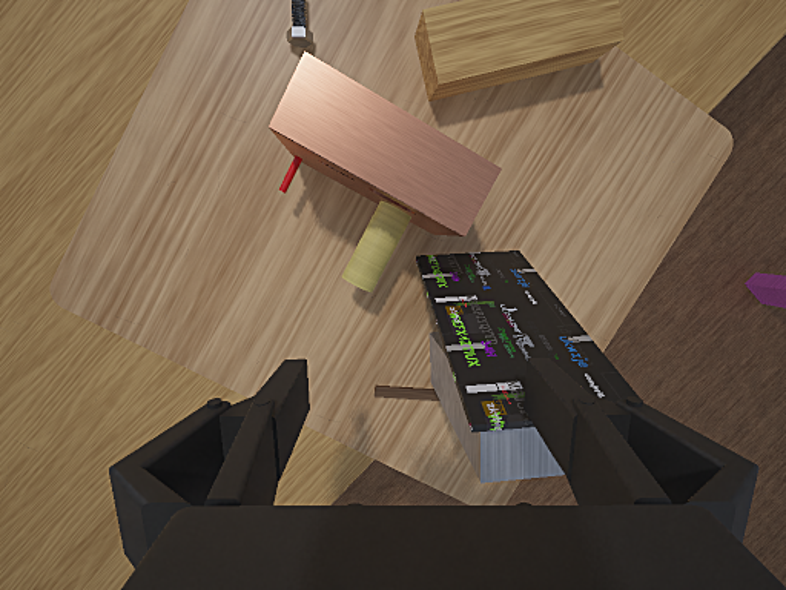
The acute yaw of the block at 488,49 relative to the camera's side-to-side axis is 14°.
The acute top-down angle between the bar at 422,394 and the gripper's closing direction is 6°.
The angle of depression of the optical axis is 80°.
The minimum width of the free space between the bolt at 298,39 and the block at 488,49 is 7.2 cm.
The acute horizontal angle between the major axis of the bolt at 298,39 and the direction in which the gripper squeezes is 90°.
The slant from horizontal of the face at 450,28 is 0°.
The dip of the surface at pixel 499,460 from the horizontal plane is 0°.
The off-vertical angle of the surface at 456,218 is 89°.
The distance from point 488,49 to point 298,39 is 12.8 cm.
